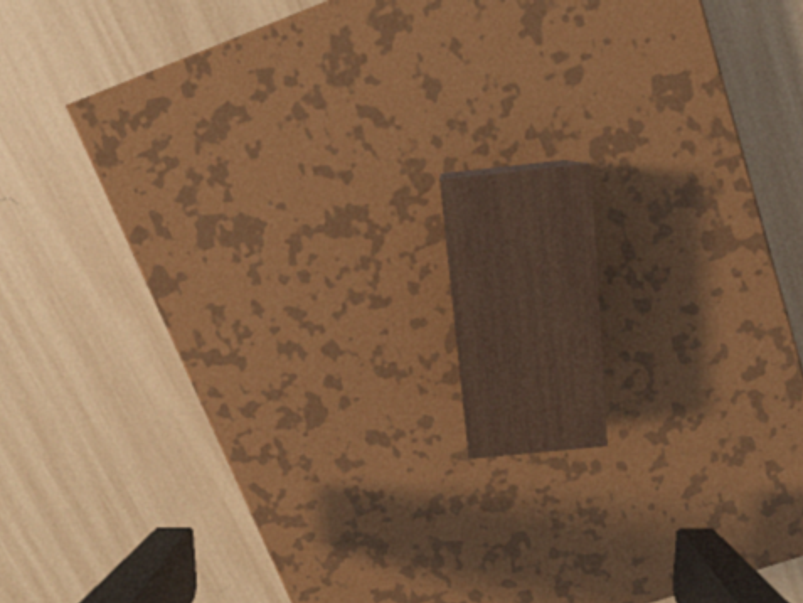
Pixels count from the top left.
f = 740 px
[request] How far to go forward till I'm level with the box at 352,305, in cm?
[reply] 2.2 centimeters ahead.
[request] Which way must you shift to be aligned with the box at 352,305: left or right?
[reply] Left for the box at 352,305.
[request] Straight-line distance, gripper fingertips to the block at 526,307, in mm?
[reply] 47 millimeters.
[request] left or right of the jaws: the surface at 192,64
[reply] left
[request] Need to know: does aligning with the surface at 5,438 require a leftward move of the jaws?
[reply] yep
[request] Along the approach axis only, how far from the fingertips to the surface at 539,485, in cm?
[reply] Still 2.2 centimeters.
